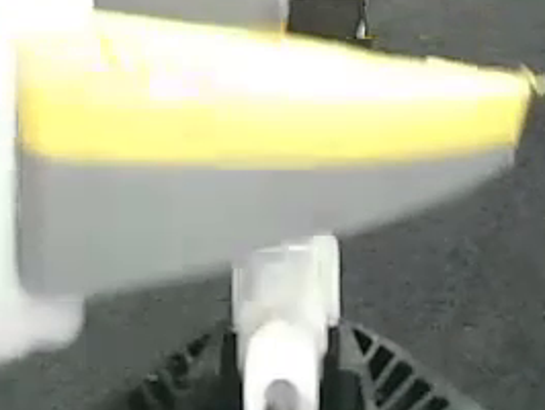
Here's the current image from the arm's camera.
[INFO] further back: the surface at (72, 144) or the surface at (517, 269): The surface at (517, 269)
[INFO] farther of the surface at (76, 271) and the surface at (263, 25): The surface at (263, 25)
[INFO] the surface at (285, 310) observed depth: 123 millimetres
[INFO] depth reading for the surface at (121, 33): 94 millimetres
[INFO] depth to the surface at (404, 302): 262 millimetres
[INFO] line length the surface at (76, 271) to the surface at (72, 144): 13 millimetres
